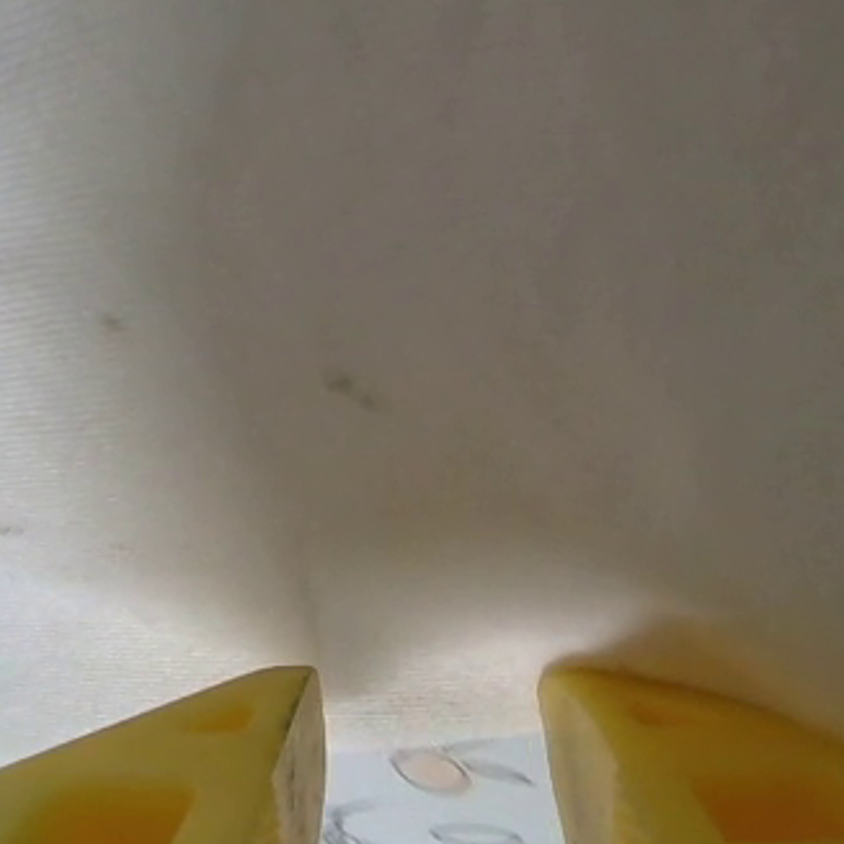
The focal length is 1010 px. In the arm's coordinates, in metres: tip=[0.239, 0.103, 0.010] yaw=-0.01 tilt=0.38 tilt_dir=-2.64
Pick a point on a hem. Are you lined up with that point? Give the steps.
Hem: at (429, 700)
Spot straight below the gripper: (460, 678)
Offset right in the picture: about -0.003 m
Offset up in the picture: about -0.005 m
Picture right, in the arm's axes = (cos(yaw), sin(yaw)) = (cos(-0.01), sin(-0.01)) = (1.000, -0.010)
Picture up, in the arm's axes = (-sin(yaw), cos(yaw)) = (0.010, 1.000)
Move = offset right * picture right + offset up * picture up = -0.003 * (1.000, -0.010) + (-0.005) * (0.010, 1.000) = (-0.003, -0.005) m
Target = tip + move = (0.239, 0.103) + (-0.003, -0.005) = (0.236, 0.098) m
Length of the move = sqrt((-0.003)^2 + (-0.005)^2) = 0.006 m
Lined up (within 0.02 m)? 0.006 < 0.02, so yes
